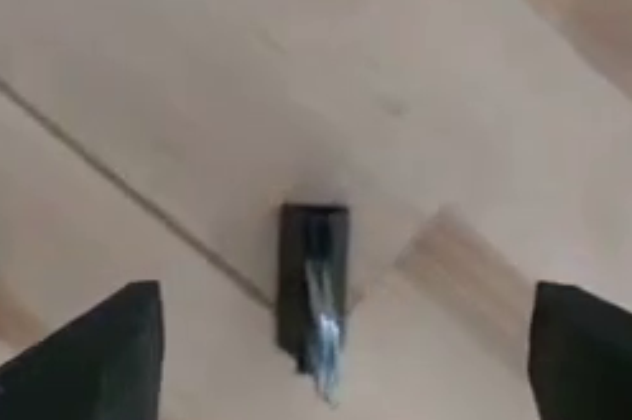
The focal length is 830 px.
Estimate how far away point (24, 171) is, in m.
0.18
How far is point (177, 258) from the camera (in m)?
0.18
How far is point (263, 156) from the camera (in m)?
0.18
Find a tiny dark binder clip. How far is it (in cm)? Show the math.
Position in the image: (314, 281)
Opposite edges: (308, 374), (314, 204)
Size in pixels = sqrt((314 - 308)^2 + (374 - 204)^2) = 170 px
Actual size ≈ 3.8 cm
Depth = focal length * actual size / size in pixels = 830 * 3.8 / 170 = 18.6 cm
